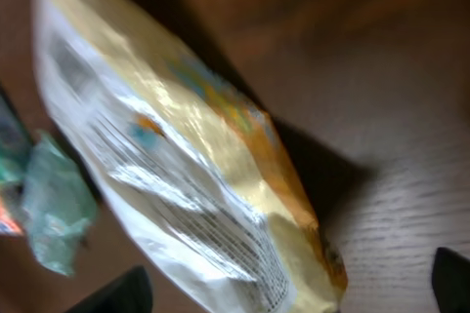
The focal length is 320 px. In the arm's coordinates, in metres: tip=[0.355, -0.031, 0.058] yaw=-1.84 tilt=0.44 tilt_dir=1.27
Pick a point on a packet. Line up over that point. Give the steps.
Packet: pixel (0, 138)
Going straight down, the gripper lands at: (345, 181)
Error right in the picture ~ -0.277 m
Error up in the picture ~ -0.012 m, ignoring height (the point only appears above the landing spot because of the viewpoint)
Picture right, in the arm's axes = (cos(yaw), sin(yaw)) = (cos(-1.84), sin(-1.84)) = (-0.266, -0.964)
Picture up, in the arm's axes = (-sin(yaw), cos(yaw)) = (0.964, -0.266)
Move = error right * picture right + error up * picture up = -0.277 * (-0.266, -0.964) + (-0.012) * (0.964, -0.266) = (0.062, 0.270) m
New position = tip + move = (0.355, -0.031) + (0.062, 0.270) = (0.417, 0.239) m
Length of the move = sqrt(0.062**2 + 0.270**2) = 0.277 m
Lined up already (within 0.02 m)? 0.277 >= 0.02, so no
